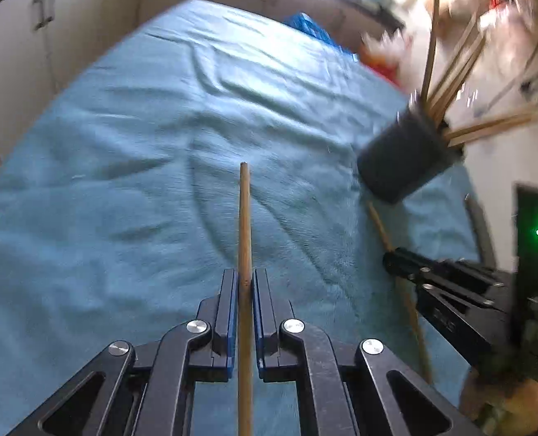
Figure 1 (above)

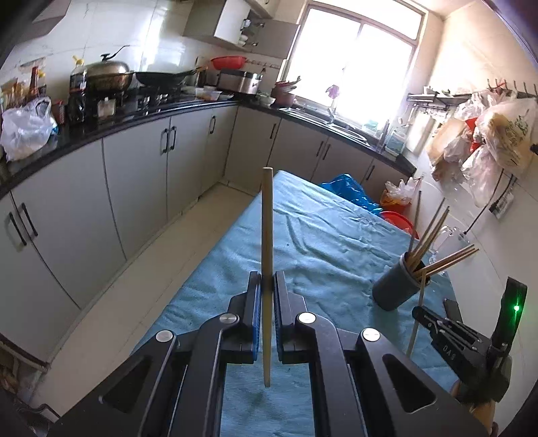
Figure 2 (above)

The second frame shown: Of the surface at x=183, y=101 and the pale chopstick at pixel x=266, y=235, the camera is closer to the pale chopstick at pixel x=266, y=235.
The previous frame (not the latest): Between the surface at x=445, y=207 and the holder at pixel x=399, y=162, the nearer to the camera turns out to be the holder at pixel x=399, y=162.
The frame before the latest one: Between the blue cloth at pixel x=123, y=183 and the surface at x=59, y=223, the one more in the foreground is the surface at x=59, y=223.
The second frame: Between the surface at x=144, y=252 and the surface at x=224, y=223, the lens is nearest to the surface at x=144, y=252.
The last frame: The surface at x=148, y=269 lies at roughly 1.003 metres from the camera.
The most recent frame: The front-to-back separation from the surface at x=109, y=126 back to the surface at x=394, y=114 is 0.939 metres.
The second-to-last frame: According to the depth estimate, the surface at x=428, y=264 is 0.181 metres from the camera.
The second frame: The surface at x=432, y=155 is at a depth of 0.884 metres.
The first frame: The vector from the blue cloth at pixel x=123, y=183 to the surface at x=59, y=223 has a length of 0.054 metres.
